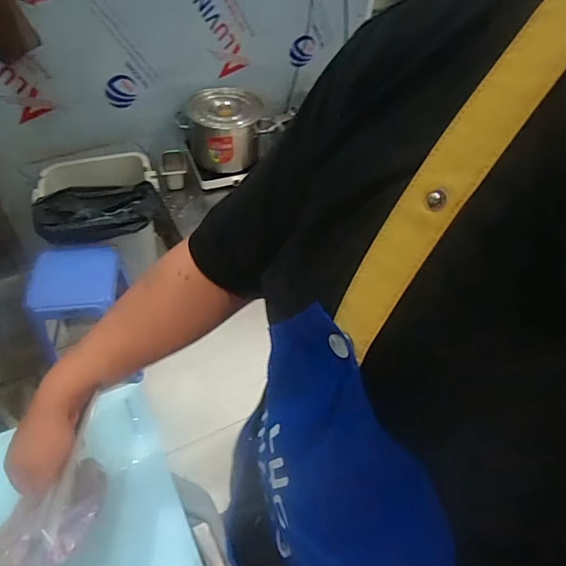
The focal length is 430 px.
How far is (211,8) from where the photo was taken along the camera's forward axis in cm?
149.7

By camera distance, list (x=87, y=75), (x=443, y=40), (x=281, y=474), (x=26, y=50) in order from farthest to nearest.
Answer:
(x=87, y=75) > (x=26, y=50) > (x=281, y=474) > (x=443, y=40)

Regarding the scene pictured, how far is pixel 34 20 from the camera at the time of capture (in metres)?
1.204

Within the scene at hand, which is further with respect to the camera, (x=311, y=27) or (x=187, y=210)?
(x=311, y=27)

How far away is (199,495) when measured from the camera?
591 mm

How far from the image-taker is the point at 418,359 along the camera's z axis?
227 mm

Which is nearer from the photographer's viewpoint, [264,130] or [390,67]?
[390,67]

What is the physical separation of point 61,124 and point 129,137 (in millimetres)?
246

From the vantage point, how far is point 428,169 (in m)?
0.221

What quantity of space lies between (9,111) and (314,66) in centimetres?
121.0

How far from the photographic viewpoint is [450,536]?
0.649 feet

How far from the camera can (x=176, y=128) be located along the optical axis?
166.7 centimetres

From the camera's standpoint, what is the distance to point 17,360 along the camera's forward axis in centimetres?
142.9

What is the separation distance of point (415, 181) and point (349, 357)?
9.7cm

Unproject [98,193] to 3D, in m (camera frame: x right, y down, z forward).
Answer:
(-0.661, -0.317, 1.446)

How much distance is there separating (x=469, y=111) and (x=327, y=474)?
21.7cm

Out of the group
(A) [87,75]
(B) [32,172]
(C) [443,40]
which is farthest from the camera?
(B) [32,172]

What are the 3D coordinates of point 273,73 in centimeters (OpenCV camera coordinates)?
(-5.4, -85.7, 178.5)

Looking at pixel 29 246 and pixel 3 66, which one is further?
pixel 29 246

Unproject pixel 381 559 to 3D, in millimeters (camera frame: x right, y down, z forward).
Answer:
(50, 145, 231)

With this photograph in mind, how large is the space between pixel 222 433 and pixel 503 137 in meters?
1.390

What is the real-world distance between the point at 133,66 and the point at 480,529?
1646 millimetres

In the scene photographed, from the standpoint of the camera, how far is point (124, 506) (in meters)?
0.562
